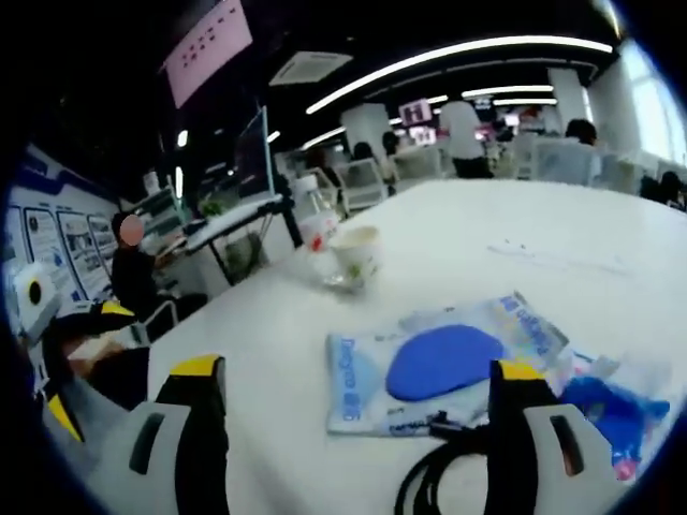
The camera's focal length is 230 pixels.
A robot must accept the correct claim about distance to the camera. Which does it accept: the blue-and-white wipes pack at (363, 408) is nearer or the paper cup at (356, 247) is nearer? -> The blue-and-white wipes pack is nearer
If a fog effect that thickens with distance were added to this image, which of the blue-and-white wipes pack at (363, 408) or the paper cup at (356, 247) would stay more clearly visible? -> The blue-and-white wipes pack
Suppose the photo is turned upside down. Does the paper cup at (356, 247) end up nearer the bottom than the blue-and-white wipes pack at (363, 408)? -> Yes
